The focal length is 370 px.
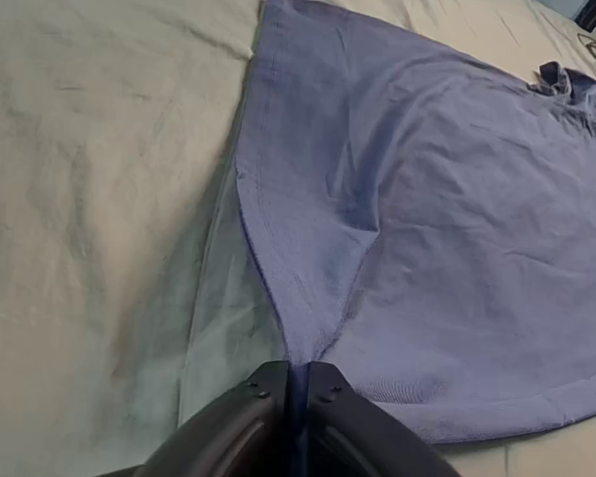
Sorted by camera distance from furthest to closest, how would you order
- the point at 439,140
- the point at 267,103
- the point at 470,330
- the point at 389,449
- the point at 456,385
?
the point at 439,140 > the point at 267,103 > the point at 470,330 > the point at 456,385 > the point at 389,449

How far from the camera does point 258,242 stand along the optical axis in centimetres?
23.3

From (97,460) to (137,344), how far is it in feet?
0.231

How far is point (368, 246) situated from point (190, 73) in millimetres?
217

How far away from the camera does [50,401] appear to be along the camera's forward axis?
0.530ft

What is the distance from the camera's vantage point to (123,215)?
223 mm

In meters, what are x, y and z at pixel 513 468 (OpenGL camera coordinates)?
(0.147, -0.164, -0.196)

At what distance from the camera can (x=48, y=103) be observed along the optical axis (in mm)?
249

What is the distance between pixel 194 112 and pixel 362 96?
0.531 feet

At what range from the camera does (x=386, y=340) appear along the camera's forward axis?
0.223 m

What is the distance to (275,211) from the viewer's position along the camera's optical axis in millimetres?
247

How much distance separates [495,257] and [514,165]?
0.139 metres

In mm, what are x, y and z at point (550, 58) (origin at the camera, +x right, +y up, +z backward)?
(516, 359, -570)

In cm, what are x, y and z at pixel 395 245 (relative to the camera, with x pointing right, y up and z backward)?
(7.0, -0.6, -25.9)

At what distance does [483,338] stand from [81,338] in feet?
0.867

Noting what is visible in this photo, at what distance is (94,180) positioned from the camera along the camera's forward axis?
22.9cm

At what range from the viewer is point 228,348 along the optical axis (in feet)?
0.662

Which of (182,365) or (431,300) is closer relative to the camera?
(182,365)

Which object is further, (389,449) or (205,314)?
(205,314)

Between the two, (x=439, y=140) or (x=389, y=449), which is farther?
(x=439, y=140)

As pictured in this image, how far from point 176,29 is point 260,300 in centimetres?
29.4

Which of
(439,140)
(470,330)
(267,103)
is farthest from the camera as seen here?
(439,140)

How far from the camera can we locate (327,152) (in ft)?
0.938
